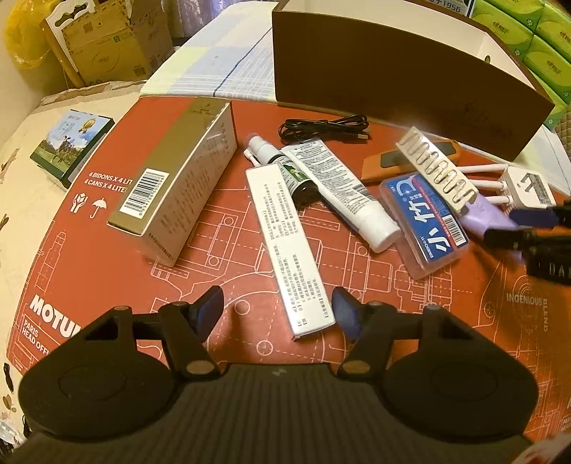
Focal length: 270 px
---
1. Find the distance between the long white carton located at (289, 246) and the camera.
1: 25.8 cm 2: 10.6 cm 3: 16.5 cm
3: 16.5 cm
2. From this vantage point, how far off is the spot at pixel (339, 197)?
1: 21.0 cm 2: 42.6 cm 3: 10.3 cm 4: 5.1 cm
1: 21.0 cm
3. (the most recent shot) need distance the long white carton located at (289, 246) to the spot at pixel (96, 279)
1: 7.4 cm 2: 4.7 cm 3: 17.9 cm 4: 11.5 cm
3: 17.9 cm
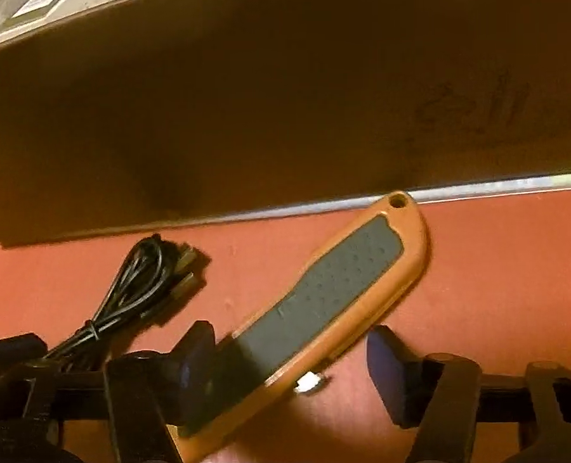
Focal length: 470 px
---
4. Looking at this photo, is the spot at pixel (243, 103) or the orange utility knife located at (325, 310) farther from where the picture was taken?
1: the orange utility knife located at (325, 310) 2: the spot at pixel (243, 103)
1: the orange utility knife located at (325, 310)
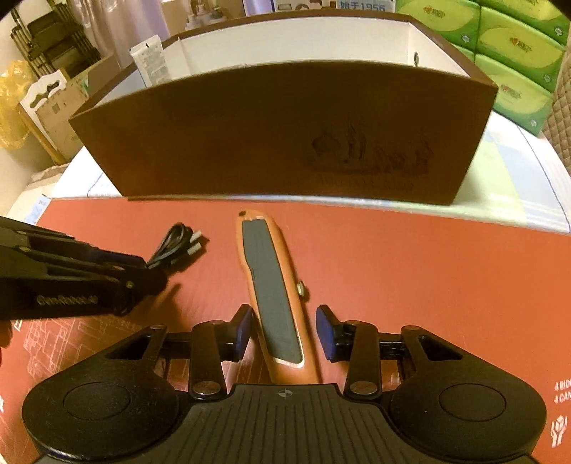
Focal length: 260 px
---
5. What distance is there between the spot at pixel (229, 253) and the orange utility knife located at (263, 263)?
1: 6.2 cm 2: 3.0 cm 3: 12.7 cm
1: 6.2 cm
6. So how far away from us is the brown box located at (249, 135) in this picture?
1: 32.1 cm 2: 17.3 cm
2: 17.3 cm
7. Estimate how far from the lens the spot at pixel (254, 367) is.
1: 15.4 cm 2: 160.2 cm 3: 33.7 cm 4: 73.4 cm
1: 15.4 cm
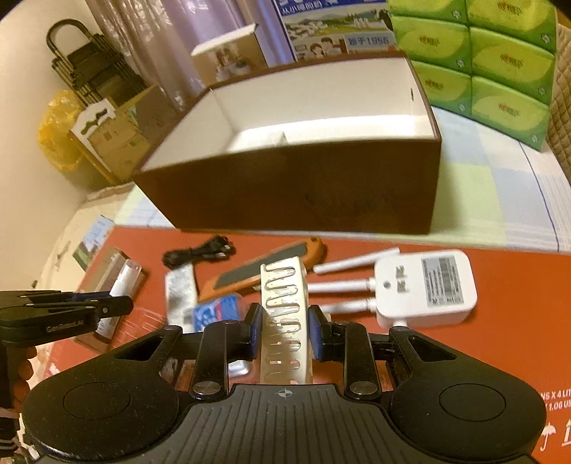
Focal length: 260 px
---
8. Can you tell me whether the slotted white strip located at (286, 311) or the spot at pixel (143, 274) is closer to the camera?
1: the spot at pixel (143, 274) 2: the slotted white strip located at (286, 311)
2: the slotted white strip located at (286, 311)
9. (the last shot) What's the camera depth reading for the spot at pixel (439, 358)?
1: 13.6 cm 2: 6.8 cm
2: 6.8 cm
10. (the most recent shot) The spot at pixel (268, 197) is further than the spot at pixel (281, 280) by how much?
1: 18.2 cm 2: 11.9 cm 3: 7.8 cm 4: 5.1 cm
2: 11.9 cm
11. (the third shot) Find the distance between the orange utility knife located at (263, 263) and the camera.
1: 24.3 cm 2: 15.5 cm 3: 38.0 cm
2: 15.5 cm
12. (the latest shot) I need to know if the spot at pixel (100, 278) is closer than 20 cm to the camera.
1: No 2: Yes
1: No
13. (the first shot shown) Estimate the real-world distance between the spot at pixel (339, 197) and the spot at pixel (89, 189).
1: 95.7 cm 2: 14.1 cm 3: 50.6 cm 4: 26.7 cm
4: 26.7 cm
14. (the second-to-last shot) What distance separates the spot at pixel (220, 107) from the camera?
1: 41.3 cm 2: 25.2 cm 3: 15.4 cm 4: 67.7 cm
3: 15.4 cm
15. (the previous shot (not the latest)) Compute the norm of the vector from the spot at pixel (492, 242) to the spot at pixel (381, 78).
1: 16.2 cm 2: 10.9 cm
1: 16.2 cm
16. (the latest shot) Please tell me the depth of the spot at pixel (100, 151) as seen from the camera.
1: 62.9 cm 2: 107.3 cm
2: 107.3 cm
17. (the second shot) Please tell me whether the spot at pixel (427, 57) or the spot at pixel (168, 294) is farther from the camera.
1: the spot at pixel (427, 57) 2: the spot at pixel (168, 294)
2: the spot at pixel (168, 294)
